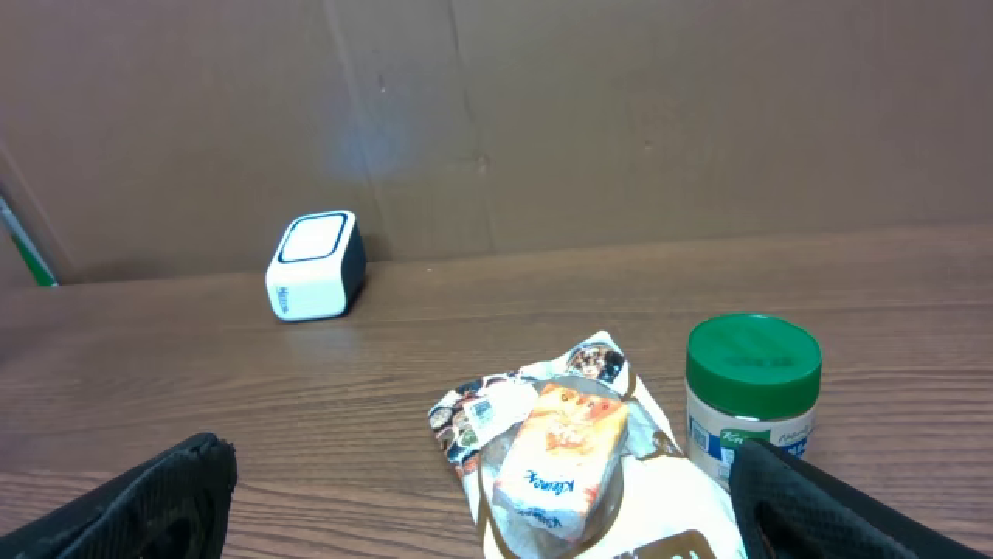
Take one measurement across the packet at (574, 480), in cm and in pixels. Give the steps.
Physical size ≈ 12.4 cm
Edges: (474, 519), (674, 443)
Size in the image = √((674 - 474)² + (519 - 443)²) = 214 px
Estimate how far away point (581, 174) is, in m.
0.582
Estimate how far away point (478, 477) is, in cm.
30.2
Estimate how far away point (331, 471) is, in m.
0.353
